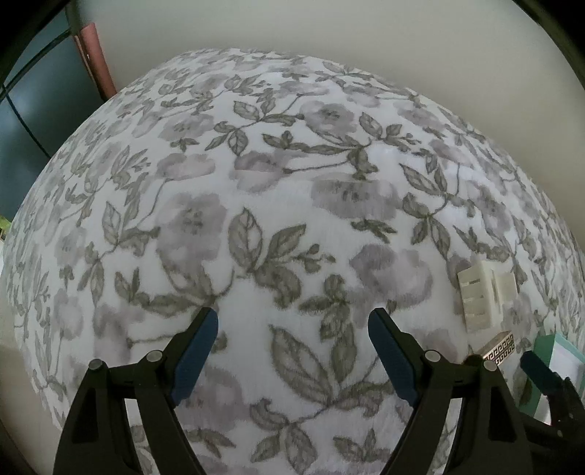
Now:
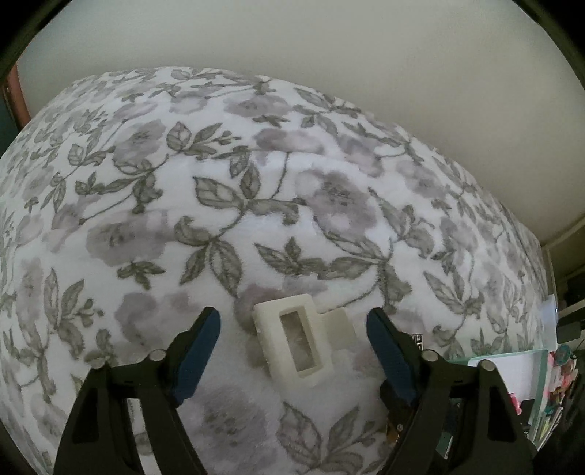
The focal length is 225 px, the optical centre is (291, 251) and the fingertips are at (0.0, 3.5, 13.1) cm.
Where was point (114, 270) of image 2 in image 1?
[347, 222]
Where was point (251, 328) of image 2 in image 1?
[456, 285]
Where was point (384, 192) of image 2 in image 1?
[508, 206]
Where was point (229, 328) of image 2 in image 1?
[444, 282]
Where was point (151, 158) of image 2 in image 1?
[353, 136]
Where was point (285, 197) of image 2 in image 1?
[462, 196]
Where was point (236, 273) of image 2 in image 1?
[447, 243]
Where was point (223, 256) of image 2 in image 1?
[439, 229]
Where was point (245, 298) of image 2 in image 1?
[452, 262]
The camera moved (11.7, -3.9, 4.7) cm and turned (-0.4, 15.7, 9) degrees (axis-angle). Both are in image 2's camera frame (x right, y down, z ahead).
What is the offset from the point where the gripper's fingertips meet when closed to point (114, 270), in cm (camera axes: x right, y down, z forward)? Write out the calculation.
Same point in image 1: (347, 222)
Lens distortion: too large to triangulate
Depth by eye ≈ 12.2 cm
Right of the camera ≈ -12.4 cm
Down from the camera ≈ 1.4 cm
From the fingertips = (right, down, depth) - fingertips = (-12.4, 1.4, 12.2) - (0.0, 3.5, 13.1) = (-12.4, -2.1, -0.9) cm
Between the fingers? no
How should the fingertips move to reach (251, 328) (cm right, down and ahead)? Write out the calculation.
Same point in image 1: (456, 285)
Lens distortion: too large to triangulate
Depth by eye ≈ 13.1 cm
Right of the camera ≈ -2.5 cm
Down from the camera ≈ 4.7 cm
From the fingertips = (right, down, depth) - fingertips = (-2.5, 4.7, 13.1) - (0.0, 3.5, 13.1) = (-2.5, 1.2, 0.0) cm
Between the fingers? maybe
